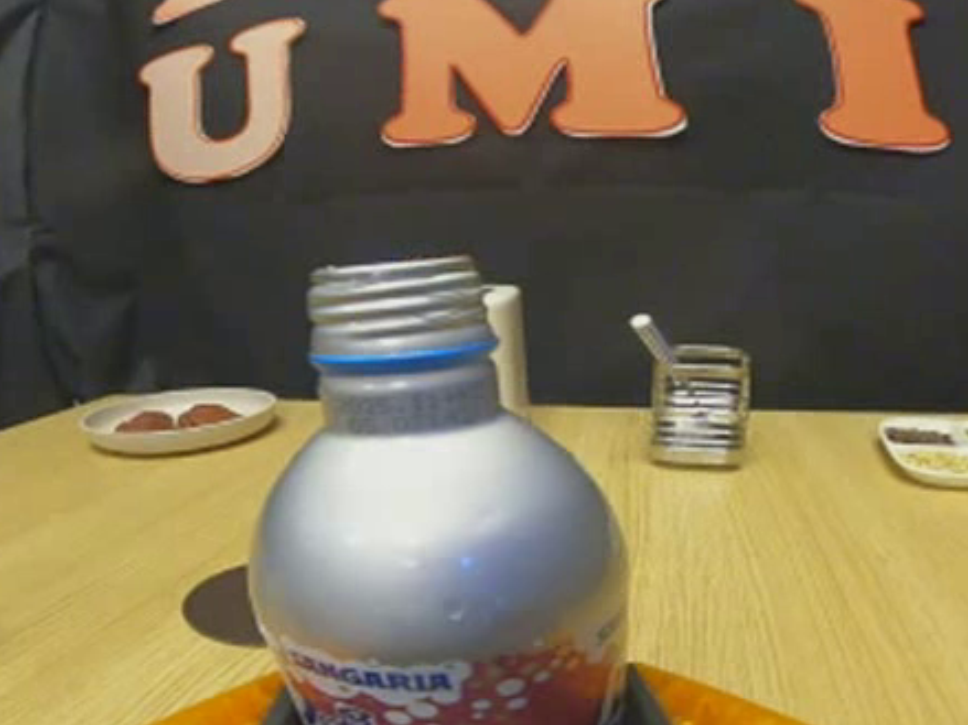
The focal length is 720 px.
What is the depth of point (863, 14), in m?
0.630
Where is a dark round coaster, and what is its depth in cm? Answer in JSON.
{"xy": [221, 607], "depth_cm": 32.8}
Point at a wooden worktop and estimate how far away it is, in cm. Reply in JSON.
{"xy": [891, 620], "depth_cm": 28.2}
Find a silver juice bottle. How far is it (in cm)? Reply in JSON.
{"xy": [439, 576], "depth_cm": 10.0}
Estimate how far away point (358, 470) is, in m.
0.109
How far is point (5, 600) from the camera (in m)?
0.322
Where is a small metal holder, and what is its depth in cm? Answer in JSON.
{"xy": [697, 404], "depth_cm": 54.9}
